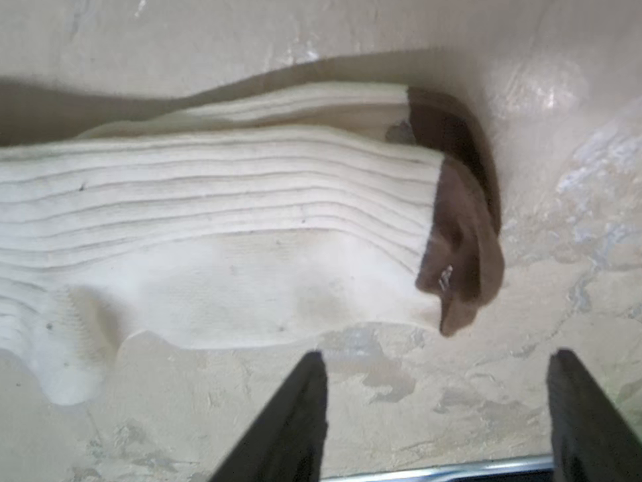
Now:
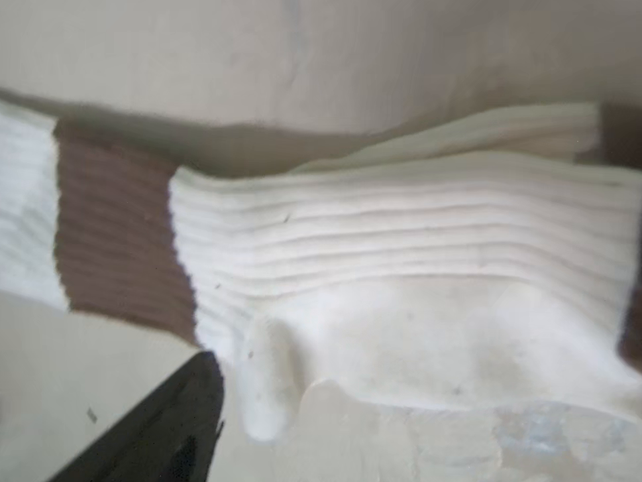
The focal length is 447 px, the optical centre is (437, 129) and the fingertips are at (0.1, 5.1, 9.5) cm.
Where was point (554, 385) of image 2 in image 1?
[368, 310]
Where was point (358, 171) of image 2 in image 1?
[166, 138]
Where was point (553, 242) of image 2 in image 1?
[365, 203]
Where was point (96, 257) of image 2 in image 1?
out of view
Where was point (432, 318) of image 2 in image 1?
[256, 269]
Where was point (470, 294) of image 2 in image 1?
[293, 245]
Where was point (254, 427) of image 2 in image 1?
[62, 395]
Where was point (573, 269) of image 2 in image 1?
[382, 225]
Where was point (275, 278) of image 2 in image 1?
[73, 247]
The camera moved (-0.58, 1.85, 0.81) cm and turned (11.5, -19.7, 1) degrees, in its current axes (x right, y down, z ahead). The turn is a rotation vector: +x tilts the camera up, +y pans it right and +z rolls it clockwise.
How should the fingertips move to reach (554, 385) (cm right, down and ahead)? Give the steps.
Match in image 1: (368, 310)
Lens distortion: small
Without the rotation = (368, 310) rotated by (-11.5, 19.7, -1) degrees = (529, 428)
Shift in y = 428 - 385 = 43 px
Pixels from centre = 428 - 129 = 299 px
Depth = (focal length * move down - pixels from centre * move ahead) / shift = (447 * 1.85 - 299 * 0.81) / 43 = (826.95 - 242.19) / 43 = 584.76 / 43 = 13.6 cm
Right of the camera ~ 3.6 cm
Down from the camera ~ 7.3 cm
From the fingertips = (right, down, depth) - fingertips = (3.6, 7.3, 13.6) - (0.1, 5.1, 9.5) = (3.5, 2.2, 4.1) cm
Between the fingers? no
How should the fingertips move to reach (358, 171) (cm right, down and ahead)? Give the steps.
Match in image 1: (166, 138)
Lens distortion: small
Without the rotation = (166, 138) rotated by (-11.5, 19.7, -1) degrees = (343, 226)
Shift in y = 226 - 171 = 55 px
Pixels from centre = 226 - 129 = 97 px
Depth = (focal length * move down - pixels from centre * move ahead) / shift = (447 * 1.85 - 97 * 0.81) / 55 = (826.95 - 78.57) / 55 = 748.38 / 55 = 13.6 cm
Right of the camera = (x - centre x) * depth / focal length = (358 - 437) * 13.6 / 447 = -2.4 cm
Down from the camera = (y - centre y) * depth / focal length = (171 - 129) * 13.6 / 447 = 1.3 cm
From the fingertips = (right, down, depth) - fingertips = (-2.4, 1.3, 13.6) - (0.1, 5.1, 9.5) = (-2.5, -3.8, 4.1) cm
Between the fingers? no
